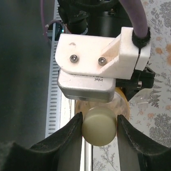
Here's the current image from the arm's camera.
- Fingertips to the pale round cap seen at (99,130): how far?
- The pale round cap seen at (99,130) is 1.7 cm away.
